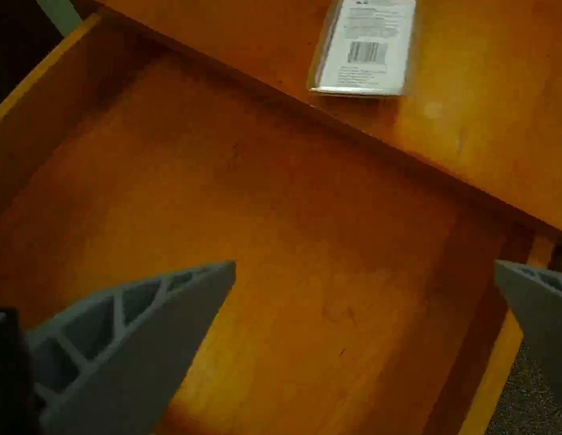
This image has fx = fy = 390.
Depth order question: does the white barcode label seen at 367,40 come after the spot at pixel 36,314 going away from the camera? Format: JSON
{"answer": false}
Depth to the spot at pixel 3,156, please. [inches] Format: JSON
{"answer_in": 14.0}
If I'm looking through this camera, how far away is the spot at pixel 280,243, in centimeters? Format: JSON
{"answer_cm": 34.0}
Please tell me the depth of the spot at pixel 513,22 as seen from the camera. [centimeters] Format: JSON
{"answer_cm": 26.3}
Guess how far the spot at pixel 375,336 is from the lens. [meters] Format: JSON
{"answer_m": 0.304}
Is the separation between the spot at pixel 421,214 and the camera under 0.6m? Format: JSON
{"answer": true}
